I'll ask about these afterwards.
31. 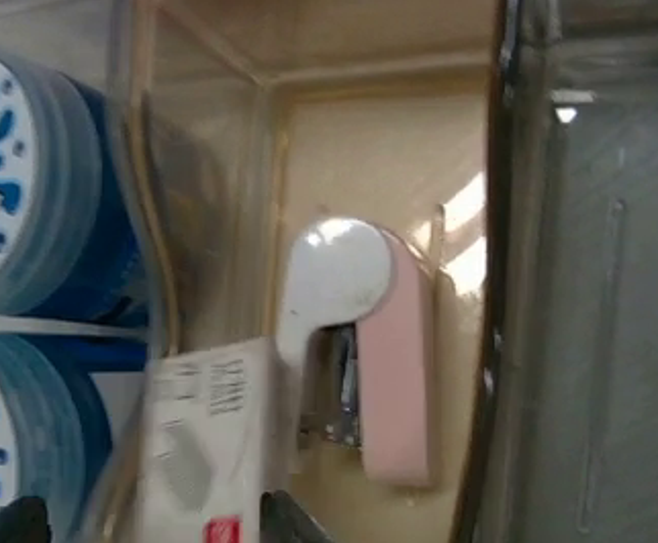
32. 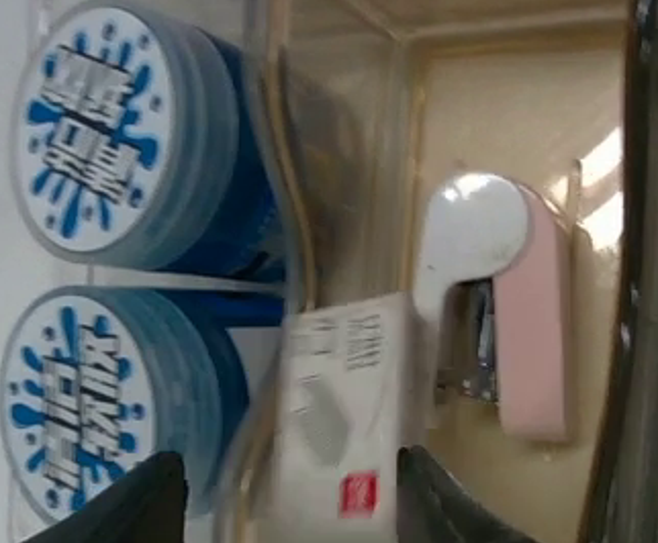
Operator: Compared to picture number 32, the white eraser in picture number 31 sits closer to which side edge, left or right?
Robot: left
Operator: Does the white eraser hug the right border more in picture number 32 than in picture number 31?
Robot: yes
